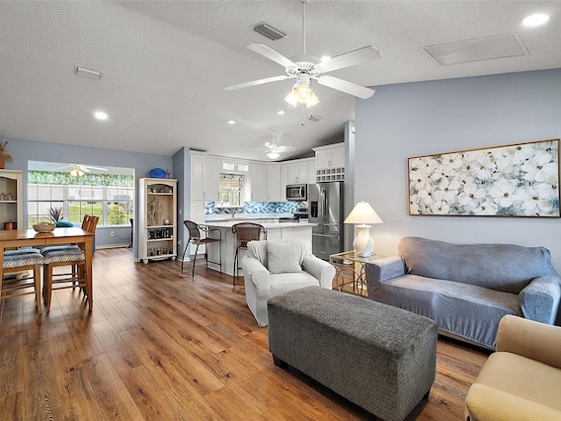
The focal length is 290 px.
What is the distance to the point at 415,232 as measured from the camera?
358 cm

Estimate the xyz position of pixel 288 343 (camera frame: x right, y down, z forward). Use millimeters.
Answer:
(62, 948, 2060)

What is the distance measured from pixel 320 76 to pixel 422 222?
2238 millimetres

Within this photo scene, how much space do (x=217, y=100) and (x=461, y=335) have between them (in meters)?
4.24

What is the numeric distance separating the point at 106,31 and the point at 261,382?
346 centimetres

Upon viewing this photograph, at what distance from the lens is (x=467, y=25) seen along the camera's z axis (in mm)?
2223

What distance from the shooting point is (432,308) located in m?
2.58

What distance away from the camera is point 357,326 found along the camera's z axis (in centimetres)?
171

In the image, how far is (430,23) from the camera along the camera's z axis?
7.38 ft

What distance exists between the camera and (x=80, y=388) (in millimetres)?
1941

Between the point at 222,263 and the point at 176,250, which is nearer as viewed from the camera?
the point at 222,263

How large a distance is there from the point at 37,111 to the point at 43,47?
163 centimetres

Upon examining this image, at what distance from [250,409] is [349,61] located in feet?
7.70

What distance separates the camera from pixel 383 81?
361cm

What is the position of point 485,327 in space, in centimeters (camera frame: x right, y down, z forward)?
(166, 94, 231)

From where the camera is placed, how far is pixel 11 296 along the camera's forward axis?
3.00m

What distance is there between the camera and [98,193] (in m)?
8.23

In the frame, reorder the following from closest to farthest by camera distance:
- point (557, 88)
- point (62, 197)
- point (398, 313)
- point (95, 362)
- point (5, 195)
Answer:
1. point (398, 313)
2. point (95, 362)
3. point (557, 88)
4. point (5, 195)
5. point (62, 197)

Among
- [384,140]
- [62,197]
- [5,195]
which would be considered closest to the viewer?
[384,140]

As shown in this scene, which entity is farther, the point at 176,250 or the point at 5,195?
the point at 176,250

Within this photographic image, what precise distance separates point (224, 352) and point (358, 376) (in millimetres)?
1212

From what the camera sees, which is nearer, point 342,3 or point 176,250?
point 342,3

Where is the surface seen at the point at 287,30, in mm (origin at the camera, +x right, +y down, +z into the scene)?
(67, -1587, 2540)
